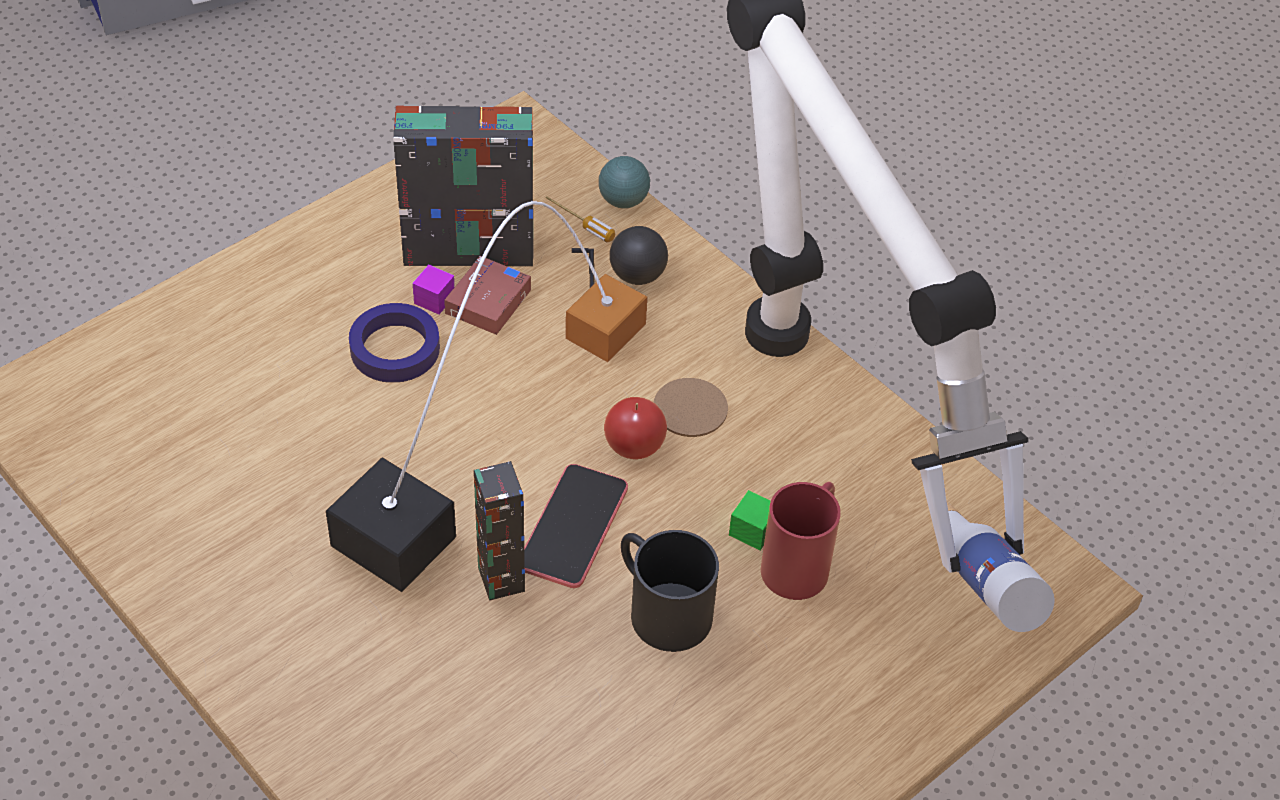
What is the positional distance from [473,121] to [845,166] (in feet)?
1.617

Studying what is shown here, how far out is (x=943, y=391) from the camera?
194.0cm

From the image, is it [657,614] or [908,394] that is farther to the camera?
[908,394]

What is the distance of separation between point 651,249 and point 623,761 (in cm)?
67.1

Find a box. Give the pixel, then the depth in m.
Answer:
(464,184), 2.279 m

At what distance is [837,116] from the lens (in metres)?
1.991

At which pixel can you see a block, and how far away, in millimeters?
(750, 520), 2095 millimeters

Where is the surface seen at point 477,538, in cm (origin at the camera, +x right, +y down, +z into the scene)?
(-17.3, 14.8, 204.2)

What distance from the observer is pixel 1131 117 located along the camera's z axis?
12.328 feet

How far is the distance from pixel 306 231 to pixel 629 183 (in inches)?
16.22

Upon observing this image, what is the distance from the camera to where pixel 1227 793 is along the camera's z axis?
9.164 ft

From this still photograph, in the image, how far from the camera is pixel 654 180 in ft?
11.779

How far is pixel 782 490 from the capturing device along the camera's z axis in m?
2.034

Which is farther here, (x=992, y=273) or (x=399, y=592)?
(x=992, y=273)

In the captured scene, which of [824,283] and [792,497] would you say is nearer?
[792,497]

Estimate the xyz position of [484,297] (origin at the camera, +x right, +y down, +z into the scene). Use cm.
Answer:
(-18.8, -12.4, 231.6)

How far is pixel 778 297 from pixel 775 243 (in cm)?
7.7

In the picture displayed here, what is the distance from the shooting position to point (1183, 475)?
10.423 ft

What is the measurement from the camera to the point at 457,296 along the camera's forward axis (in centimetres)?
231.5
